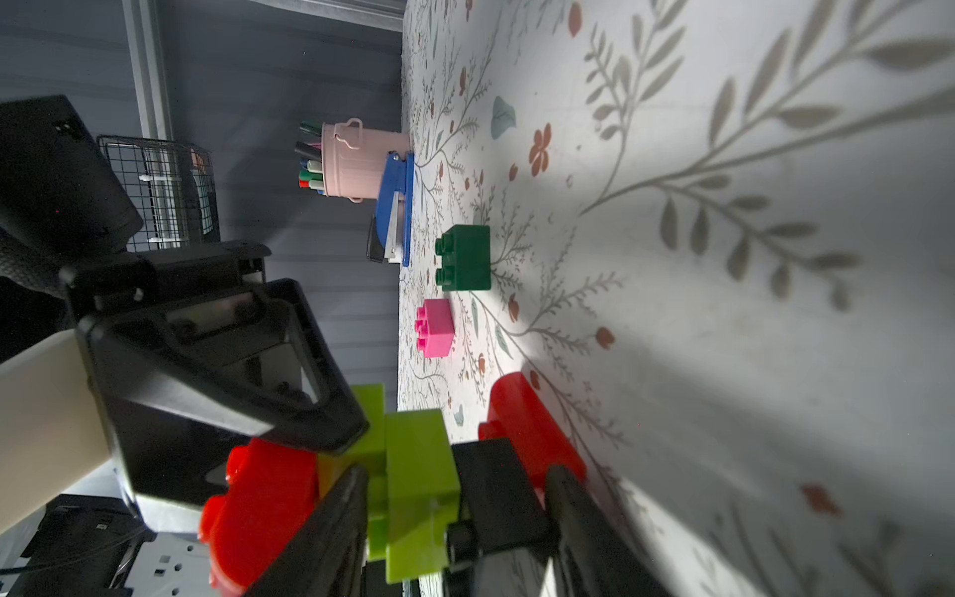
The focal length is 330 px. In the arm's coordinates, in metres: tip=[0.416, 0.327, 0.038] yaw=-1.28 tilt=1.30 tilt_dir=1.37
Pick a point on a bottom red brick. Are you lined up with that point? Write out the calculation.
Bottom red brick: pixel (532, 429)
Spot straight below the gripper: (464, 483)
Gap right in the image ≈ -0.006 m (as if seen from straight overhead; perspective puts the point's pixel right of the landing spot)
Gap up in the image ≈ 0.009 m
Image right, in the arm's axes = (cos(yaw), sin(yaw)) = (cos(-1.28), sin(-1.28)) = (0.287, -0.958)
Image up, in the arm's axes = (-sin(yaw), cos(yaw)) = (0.958, 0.287)
Move = gap right · image right + gap up · image up = -0.006 · (0.287, -0.958) + 0.009 · (0.958, 0.287) = (0.007, 0.008) m
New position = tip + move = (0.416, 0.327) + (0.007, 0.008) = (0.423, 0.335) m
Length of the move = √(0.007² + 0.008²) = 0.011 m
Lined up (within 0.02 m)? 0.011 < 0.02, so yes
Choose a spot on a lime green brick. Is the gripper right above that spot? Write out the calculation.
Lime green brick: pixel (418, 485)
Spot straight below the gripper: (464, 483)
Gap right in the image ≈ 0.007 m (as if seen from straight overhead; perspective puts the point's pixel left of the landing spot)
Gap up in the image ≈ 0.004 m
Image right, in the arm's axes = (cos(yaw), sin(yaw)) = (cos(-1.28), sin(-1.28)) = (0.287, -0.958)
Image up, in the arm's axes = (-sin(yaw), cos(yaw)) = (0.958, 0.287)
Move = gap right · image right + gap up · image up = 0.007 · (0.287, -0.958) + 0.004 · (0.958, 0.287) = (0.006, -0.006) m
New position = tip + move = (0.416, 0.327) + (0.006, -0.006) = (0.422, 0.321) m
Length of the move = √(0.006² + (-0.006)²) = 0.008 m
Lined up (within 0.02 m)? 0.008 < 0.02, so yes
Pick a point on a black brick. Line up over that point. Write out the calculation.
Black brick: pixel (496, 491)
Spot straight below the gripper: (464, 483)
Gap right in the image ≈ 0.011 m
Gap up in the image ≈ 0.003 m
Image right, in the arm's axes = (cos(yaw), sin(yaw)) = (cos(-1.28), sin(-1.28)) = (0.287, -0.958)
Image up, in the arm's axes = (-sin(yaw), cos(yaw)) = (0.958, 0.287)
Move = gap right · image right + gap up · image up = 0.011 · (0.287, -0.958) + 0.003 · (0.958, 0.287) = (0.006, -0.010) m
New position = tip + move = (0.416, 0.327) + (0.006, -0.010) = (0.422, 0.317) m
Length of the move = √(0.006² + (-0.010)²) = 0.012 m
Already lined up (within 0.02 m)? 0.012 < 0.02, so yes
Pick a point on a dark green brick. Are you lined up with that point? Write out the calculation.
Dark green brick: pixel (465, 256)
Spot straight below the gripper: (464, 483)
Gap right in the image ≈ -0.069 m
Gap up in the image ≈ 0.067 m
Image right, in the arm's axes = (cos(yaw), sin(yaw)) = (cos(-1.28), sin(-1.28)) = (0.287, -0.958)
Image up, in the arm's axes = (-sin(yaw), cos(yaw)) = (0.958, 0.287)
Move = gap right · image right + gap up · image up = -0.069 · (0.287, -0.958) + 0.067 · (0.958, 0.287) = (0.044, 0.085) m
New position = tip + move = (0.416, 0.327) + (0.044, 0.085) = (0.460, 0.412) m
Length of the move = √(0.044² + 0.085²) = 0.096 m
Lined up (within 0.02 m)? 0.096 ≥ 0.02, so no
